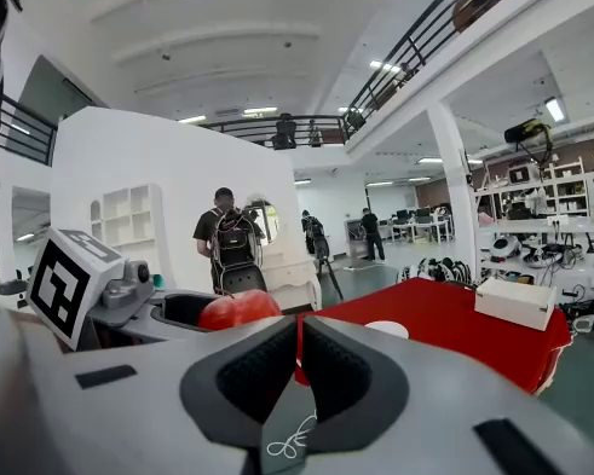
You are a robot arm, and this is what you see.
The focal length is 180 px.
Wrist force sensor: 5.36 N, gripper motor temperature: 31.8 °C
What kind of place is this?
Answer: A large indoor workshop or lab
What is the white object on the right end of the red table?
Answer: A white box
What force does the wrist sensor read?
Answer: The wrist force sensor reads 5.36 N.
Compared with the surface at <456, 346>, is the apple located at <238, 310> closer to the camera? (Y/N)
Answer: Y.
From where this photo was taken, how far away is the surface at <151, 235>? Report lengths in feet.
Answer: 6.2 ft.
Which of the two, the surface at <270, 97> or the surface at <142, 172>, is further from the camera?
Answer: The surface at <270, 97>.
Along the viewing direction, how far away is the surface at <184, 132>? Report lengths in feet.
Answer: 6.3 ft.
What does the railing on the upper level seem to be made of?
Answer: The railing seems to be made of dark metal.
